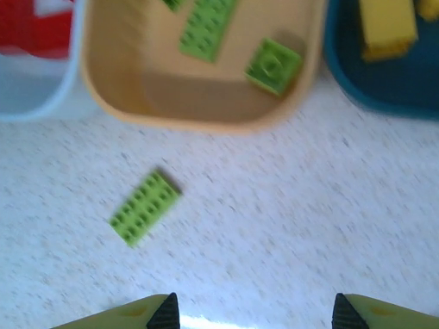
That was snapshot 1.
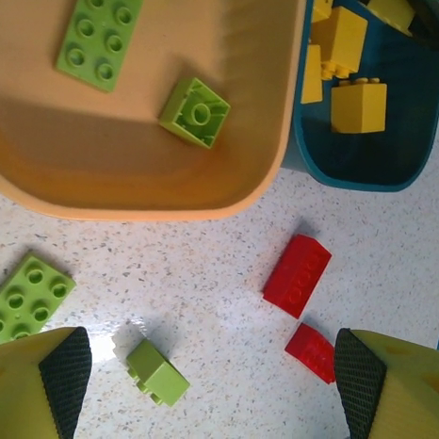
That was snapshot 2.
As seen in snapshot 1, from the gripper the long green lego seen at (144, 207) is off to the left.
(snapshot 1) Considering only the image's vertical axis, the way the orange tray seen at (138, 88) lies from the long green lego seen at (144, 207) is up.
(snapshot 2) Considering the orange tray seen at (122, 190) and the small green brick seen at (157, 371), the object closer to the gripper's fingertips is the orange tray.
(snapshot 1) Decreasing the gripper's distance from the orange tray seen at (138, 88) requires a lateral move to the left.
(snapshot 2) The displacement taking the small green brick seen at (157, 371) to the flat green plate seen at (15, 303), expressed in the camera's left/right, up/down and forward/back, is 7.3 centimetres left, 5.1 centimetres up and 3.2 centimetres back.
